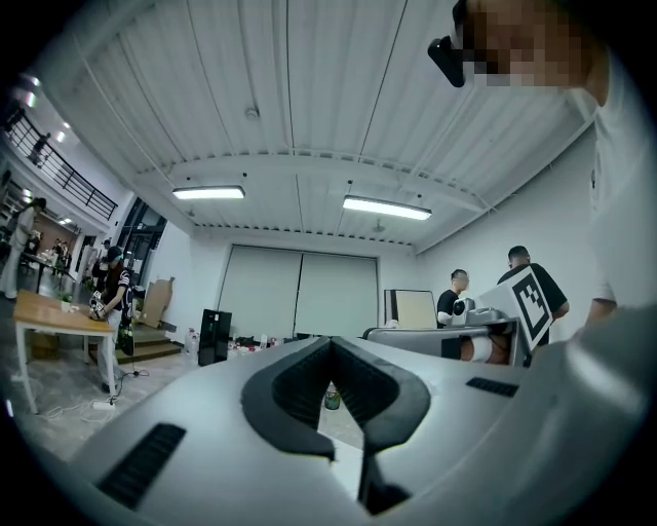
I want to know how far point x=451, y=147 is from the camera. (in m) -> 1.24 m
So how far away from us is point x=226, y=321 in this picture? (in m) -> 2.62 m
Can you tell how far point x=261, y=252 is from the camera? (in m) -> 3.66 m
